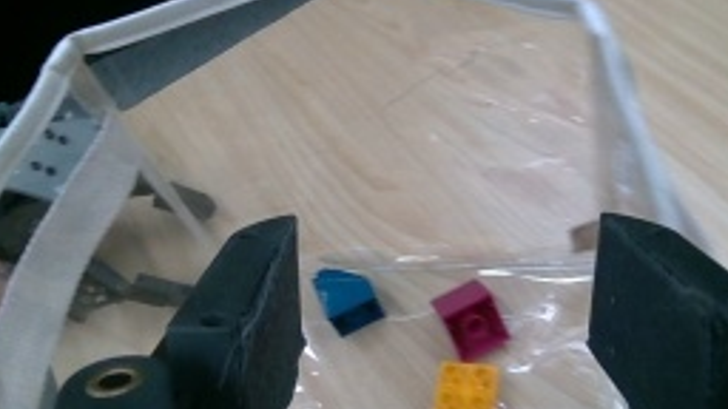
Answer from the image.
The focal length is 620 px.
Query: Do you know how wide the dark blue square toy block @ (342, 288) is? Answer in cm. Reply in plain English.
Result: Looks like 2.9 centimetres.
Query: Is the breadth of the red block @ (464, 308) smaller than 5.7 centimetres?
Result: yes
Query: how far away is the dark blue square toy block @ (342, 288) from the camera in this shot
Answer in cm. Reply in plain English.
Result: It's roughly 35.8 centimetres from the lens.
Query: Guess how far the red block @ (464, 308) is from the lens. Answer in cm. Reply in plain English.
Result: Somewhere near 34.1 centimetres.
